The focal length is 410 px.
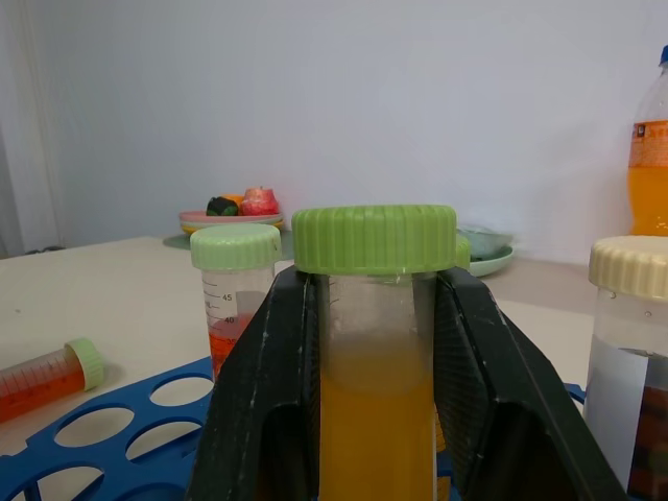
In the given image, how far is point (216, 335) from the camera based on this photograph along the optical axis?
0.165 m

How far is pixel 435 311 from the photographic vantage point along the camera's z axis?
0.284 feet

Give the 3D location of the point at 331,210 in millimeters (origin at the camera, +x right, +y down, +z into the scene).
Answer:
(0, -7, 77)

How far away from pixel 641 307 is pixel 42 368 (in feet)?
0.994

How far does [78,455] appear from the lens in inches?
5.76

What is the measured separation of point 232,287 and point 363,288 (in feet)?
0.284

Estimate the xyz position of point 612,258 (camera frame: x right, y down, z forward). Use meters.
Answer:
(0.081, 0.003, 0.117)

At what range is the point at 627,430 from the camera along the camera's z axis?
4.92 inches

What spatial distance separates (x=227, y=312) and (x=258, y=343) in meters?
0.098

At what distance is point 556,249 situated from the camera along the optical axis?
55.2 centimetres

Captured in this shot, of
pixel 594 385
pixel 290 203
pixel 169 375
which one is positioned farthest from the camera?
pixel 290 203

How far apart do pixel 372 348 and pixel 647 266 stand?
0.271ft

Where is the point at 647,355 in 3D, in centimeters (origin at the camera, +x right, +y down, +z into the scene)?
(9.1, 3.1, 11.8)

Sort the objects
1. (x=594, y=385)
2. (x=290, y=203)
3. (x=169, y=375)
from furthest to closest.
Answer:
(x=290, y=203) > (x=169, y=375) > (x=594, y=385)

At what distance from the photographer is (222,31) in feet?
2.746

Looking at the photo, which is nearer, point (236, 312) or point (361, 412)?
point (361, 412)

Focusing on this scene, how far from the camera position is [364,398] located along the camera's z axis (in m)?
0.086

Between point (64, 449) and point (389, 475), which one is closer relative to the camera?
point (389, 475)

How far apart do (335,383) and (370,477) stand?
2.3cm

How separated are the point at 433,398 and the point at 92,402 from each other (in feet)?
0.520

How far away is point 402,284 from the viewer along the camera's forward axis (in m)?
0.079

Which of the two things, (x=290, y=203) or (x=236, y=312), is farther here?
(x=290, y=203)

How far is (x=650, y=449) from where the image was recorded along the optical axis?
0.402 ft
